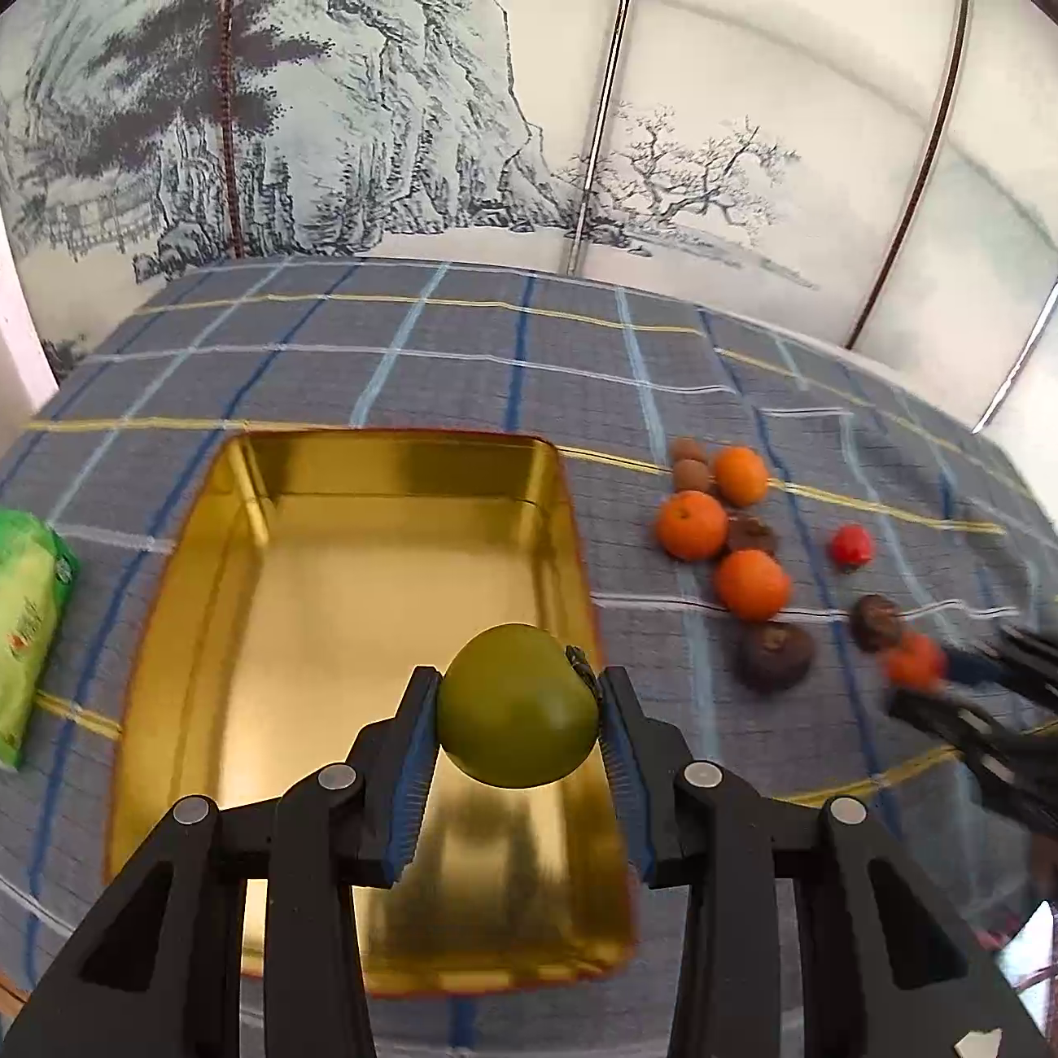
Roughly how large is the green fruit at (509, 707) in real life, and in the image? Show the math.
True size: about 3.7 cm
Opposite edges: (468, 642), (555, 780)
Size in pixels = sqrt((555 - 468)^2 + (780 - 642)^2) = 163 px
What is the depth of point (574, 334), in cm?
43.9
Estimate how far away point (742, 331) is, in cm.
52.3
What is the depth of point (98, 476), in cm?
26.2
